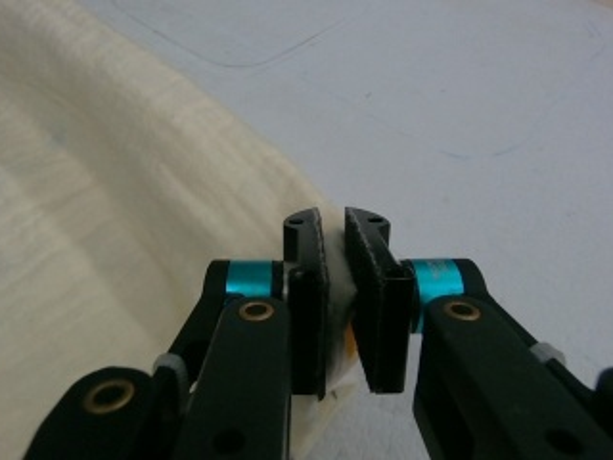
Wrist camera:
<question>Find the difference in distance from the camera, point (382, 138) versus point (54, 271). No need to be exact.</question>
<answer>around 5 cm</answer>
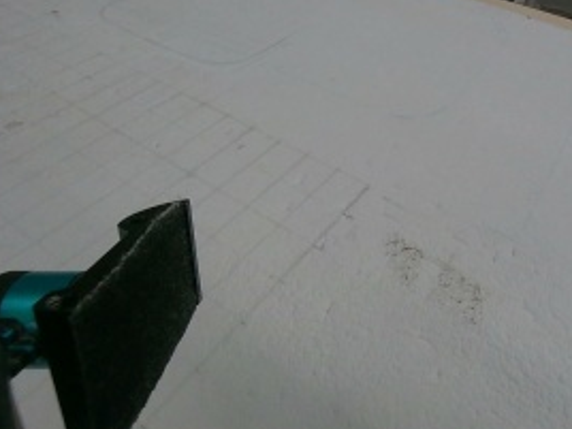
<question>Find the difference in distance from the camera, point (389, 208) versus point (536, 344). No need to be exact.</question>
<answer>around 5 cm</answer>
